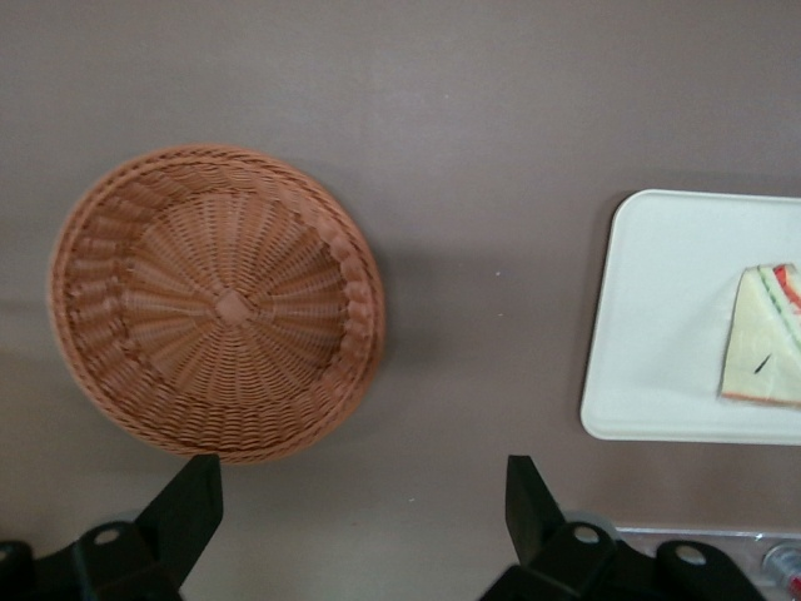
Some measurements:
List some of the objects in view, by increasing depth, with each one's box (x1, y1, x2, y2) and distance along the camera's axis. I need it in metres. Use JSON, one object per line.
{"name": "brown wicker basket", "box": [49, 145, 384, 463], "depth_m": 0.468}
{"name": "white rectangular tray", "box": [581, 190, 801, 444], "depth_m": 0.485}

